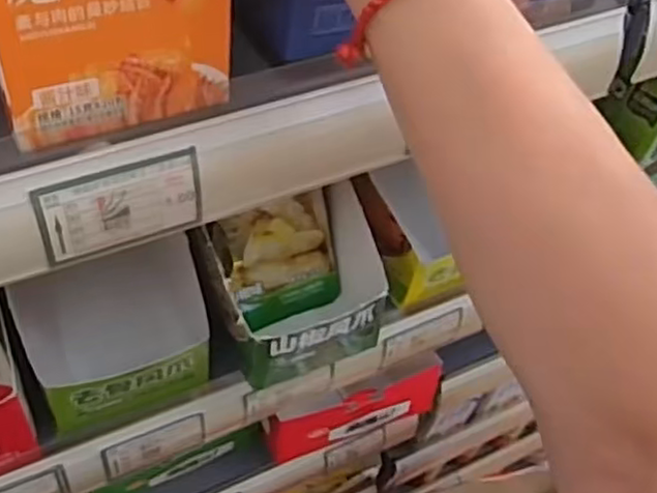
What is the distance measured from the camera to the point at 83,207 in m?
0.257

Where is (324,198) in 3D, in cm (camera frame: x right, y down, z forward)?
(-0.4, -2.8, 43.1)

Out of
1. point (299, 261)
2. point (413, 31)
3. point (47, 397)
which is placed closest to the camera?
point (413, 31)

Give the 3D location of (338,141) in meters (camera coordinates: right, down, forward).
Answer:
(0.003, -0.041, 0.286)

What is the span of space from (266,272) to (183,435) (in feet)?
0.358

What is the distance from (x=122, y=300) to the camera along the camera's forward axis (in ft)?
1.460

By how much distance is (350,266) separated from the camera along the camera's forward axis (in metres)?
0.450

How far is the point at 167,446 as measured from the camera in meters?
0.417

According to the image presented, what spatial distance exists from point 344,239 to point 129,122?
205 millimetres

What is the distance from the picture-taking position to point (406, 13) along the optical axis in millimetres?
209

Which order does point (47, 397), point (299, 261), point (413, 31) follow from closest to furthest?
point (413, 31)
point (47, 397)
point (299, 261)

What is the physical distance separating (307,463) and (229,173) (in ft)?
1.315

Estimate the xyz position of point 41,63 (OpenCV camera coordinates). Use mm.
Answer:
(-94, -60, 229)

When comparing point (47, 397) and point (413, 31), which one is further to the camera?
point (47, 397)

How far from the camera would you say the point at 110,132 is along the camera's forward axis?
25.9cm

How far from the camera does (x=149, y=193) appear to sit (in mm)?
269

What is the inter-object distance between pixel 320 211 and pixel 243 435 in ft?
0.810

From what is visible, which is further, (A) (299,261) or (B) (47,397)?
(A) (299,261)

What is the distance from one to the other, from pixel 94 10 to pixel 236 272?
0.659ft

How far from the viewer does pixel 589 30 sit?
1.186 ft

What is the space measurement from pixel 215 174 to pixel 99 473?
0.217 meters

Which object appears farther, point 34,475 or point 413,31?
point 34,475

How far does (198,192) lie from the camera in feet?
0.916
